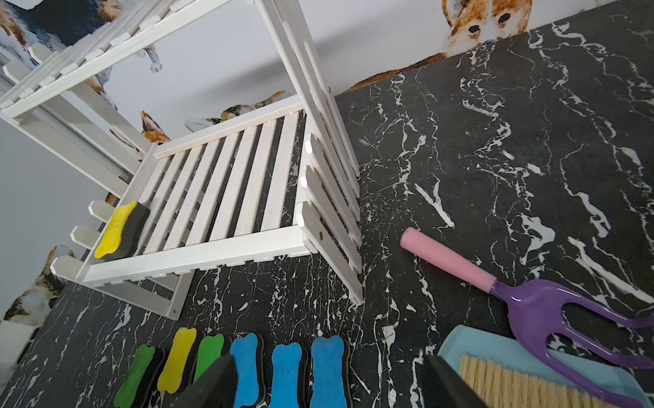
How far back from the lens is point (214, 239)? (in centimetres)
27.3 cm
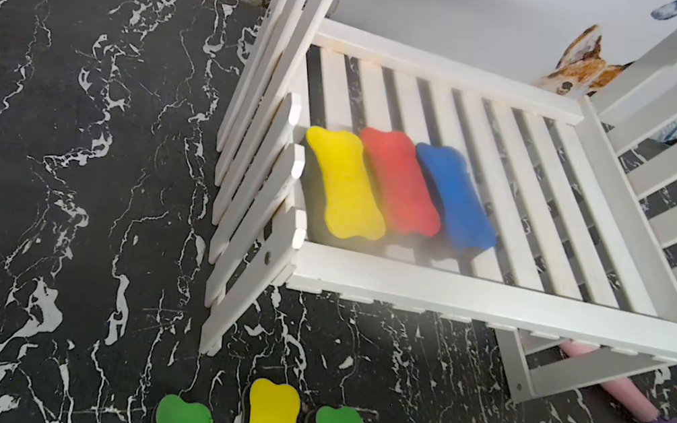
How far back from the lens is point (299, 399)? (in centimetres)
32.5 cm
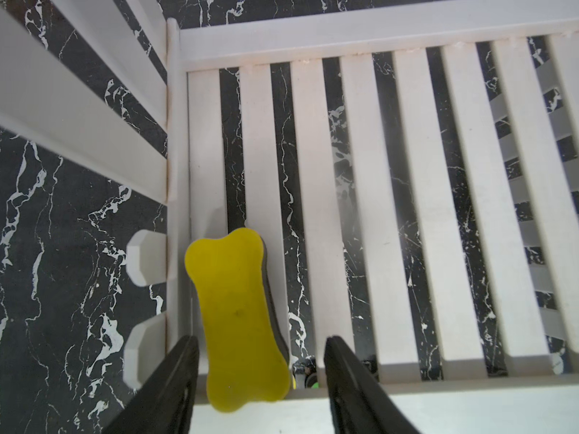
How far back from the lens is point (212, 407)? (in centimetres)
10.8 cm
